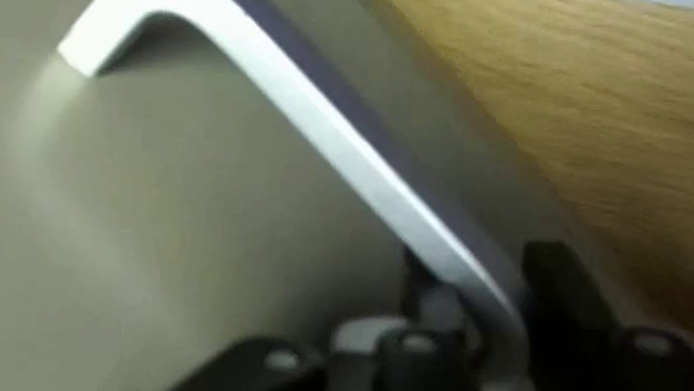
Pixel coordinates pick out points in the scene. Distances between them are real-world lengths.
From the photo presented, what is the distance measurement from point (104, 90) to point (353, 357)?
0.069m

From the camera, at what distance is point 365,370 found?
13.1 centimetres

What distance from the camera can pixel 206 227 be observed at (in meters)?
0.164

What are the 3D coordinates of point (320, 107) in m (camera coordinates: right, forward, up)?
(-0.004, 0.152, 0.014)

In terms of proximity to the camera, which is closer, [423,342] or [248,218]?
[423,342]

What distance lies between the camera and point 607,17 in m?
0.358

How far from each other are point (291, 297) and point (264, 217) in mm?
16

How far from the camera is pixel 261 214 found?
6.72 inches

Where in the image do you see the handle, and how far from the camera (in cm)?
(339, 130), 15.2 cm

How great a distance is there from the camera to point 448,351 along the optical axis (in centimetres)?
12.6

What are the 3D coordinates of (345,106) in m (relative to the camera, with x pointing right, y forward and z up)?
(0.000, 0.153, 0.014)

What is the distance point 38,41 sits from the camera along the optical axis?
0.550 feet

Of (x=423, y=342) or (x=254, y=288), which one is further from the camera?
(x=254, y=288)

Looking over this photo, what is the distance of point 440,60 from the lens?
38.7 cm

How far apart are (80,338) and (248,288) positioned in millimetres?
31

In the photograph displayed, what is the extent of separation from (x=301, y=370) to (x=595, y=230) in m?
0.296

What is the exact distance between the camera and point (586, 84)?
371 millimetres
